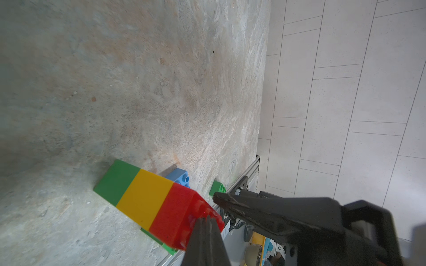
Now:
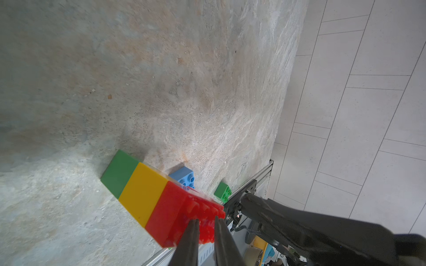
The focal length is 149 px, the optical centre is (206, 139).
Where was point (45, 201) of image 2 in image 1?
[29, 220]
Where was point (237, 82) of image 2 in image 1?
[218, 81]
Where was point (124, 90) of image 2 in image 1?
[108, 92]
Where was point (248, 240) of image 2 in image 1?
[246, 238]
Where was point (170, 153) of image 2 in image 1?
[162, 155]
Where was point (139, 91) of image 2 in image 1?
[124, 93]
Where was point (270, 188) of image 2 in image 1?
[260, 182]
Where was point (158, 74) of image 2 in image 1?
[141, 74]
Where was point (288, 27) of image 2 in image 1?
[257, 29]
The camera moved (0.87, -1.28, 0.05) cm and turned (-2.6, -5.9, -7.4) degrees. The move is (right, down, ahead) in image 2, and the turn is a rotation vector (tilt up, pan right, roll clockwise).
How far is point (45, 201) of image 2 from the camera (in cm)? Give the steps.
Match in image 1: (29, 220)
Lens distortion: small, but non-square pixels can throw off triangulation
Depth ≈ 11.0 cm
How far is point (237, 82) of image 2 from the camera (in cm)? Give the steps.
Match in image 1: (218, 81)
Lens distortion: small
Without the rotation = (218, 81) rotated by (2.6, 5.9, 7.4) degrees = (242, 75)
Parallax in y = 75 − 82 = -7 px, too small to triangulate
Depth ≈ 27.4 cm
